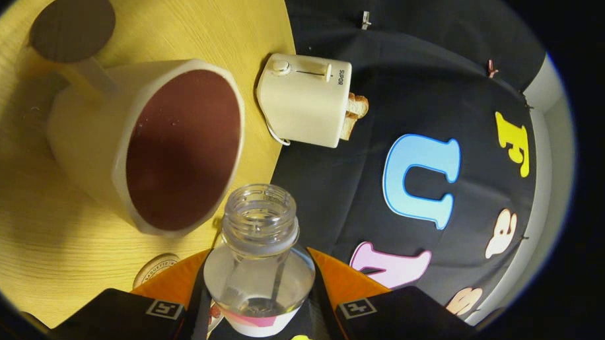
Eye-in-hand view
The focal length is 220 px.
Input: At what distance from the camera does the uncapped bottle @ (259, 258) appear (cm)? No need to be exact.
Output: 9 cm.
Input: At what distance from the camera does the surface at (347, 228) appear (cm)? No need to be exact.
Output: 58 cm.
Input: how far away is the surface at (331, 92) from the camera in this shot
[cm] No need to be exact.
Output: 32 cm.
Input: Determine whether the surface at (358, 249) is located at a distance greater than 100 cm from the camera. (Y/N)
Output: N.
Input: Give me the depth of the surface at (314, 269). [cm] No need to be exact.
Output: 11 cm.
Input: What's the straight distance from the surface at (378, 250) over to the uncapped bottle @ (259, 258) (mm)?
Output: 562 mm.
